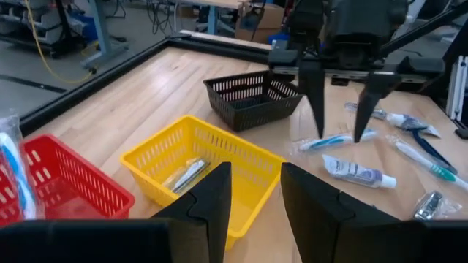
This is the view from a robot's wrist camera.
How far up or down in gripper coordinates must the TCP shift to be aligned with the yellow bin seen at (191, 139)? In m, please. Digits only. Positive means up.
-0.065

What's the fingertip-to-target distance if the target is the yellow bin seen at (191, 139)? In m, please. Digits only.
0.233

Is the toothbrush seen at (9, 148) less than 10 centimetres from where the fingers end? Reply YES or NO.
NO.

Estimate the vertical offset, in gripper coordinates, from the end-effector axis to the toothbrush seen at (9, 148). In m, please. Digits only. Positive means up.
-0.033

